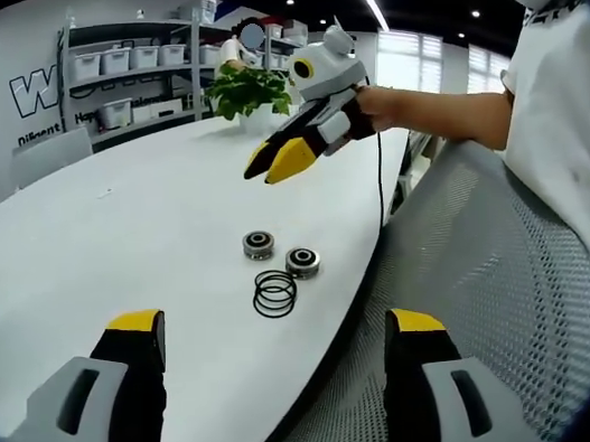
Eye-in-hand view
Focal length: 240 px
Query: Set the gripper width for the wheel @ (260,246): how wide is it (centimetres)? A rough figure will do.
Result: Roughly 4 centimetres
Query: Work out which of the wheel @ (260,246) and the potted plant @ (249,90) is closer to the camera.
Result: The wheel
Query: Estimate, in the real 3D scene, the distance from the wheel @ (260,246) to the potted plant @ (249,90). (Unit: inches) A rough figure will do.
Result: Roughly 29 inches
